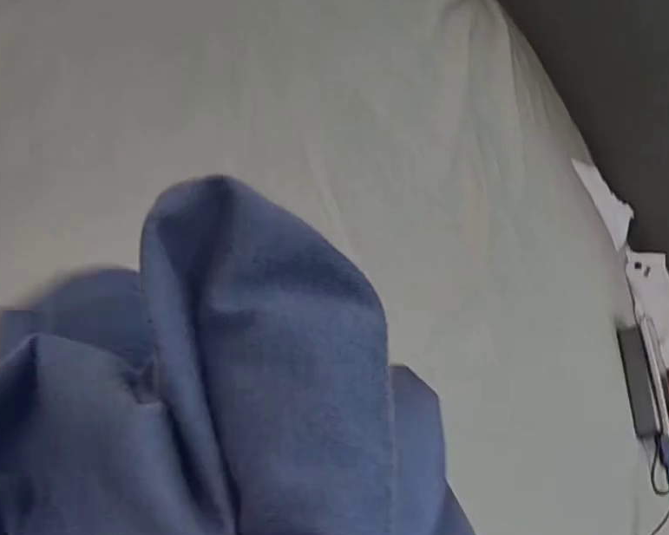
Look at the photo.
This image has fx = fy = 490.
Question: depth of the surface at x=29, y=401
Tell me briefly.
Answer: The depth is 11.9 cm.

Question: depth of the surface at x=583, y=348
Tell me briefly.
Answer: The depth is 45.6 cm.

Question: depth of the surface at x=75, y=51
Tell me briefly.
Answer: The depth is 20.7 cm.

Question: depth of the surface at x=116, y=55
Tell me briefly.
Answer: The depth is 22.3 cm.

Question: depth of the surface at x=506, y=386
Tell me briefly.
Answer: The depth is 32.1 cm.

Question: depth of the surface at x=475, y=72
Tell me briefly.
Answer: The depth is 59.8 cm.

